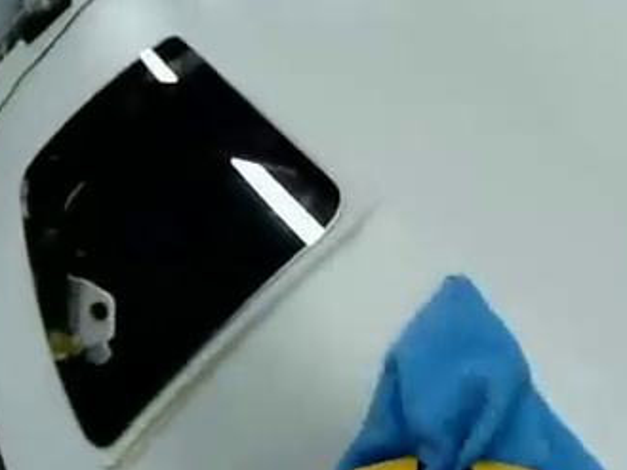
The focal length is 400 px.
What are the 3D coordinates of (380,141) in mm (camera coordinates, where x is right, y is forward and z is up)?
(28, 176, 42)

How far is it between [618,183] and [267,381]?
168 mm

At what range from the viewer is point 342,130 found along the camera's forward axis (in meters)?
0.18

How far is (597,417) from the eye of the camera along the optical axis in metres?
0.10

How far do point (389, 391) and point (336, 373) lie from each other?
0.077 ft

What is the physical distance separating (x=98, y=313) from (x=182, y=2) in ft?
0.92

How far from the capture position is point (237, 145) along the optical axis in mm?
190

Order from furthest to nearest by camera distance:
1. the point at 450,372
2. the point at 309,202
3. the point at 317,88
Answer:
1. the point at 317,88
2. the point at 309,202
3. the point at 450,372

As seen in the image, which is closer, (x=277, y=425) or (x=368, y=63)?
(x=277, y=425)

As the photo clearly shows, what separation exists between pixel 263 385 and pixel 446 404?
6.9cm

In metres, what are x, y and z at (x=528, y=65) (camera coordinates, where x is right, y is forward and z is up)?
(0.108, 0.180, 0.095)

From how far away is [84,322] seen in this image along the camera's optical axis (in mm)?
172

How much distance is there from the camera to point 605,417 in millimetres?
101

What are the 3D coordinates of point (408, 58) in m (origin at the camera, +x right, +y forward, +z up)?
(0.046, 0.200, 0.097)

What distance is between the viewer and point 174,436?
0.14m

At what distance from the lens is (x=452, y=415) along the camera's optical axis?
0.323 feet

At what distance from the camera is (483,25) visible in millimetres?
203

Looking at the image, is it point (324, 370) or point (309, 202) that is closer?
point (324, 370)

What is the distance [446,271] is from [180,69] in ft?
0.70

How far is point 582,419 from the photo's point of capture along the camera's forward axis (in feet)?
0.34

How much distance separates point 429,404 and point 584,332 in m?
0.07

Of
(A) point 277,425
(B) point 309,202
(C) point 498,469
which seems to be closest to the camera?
(C) point 498,469

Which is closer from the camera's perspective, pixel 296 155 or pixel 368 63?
pixel 296 155
